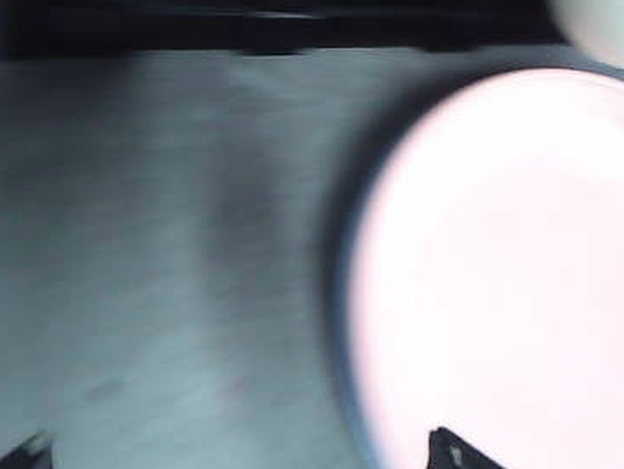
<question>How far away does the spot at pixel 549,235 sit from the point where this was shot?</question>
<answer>32.1 cm</answer>
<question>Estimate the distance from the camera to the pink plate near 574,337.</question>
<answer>31.6 cm</answer>
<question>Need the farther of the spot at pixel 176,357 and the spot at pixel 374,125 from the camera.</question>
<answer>the spot at pixel 374,125</answer>
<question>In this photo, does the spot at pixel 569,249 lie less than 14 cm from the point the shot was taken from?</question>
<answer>no</answer>
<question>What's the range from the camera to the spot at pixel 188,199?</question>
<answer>27.1 cm</answer>
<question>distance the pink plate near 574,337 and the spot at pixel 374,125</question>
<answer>11.4 cm</answer>
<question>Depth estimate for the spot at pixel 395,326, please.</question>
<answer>28.4 cm</answer>
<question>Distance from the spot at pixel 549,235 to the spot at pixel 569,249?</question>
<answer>1.1 cm</answer>
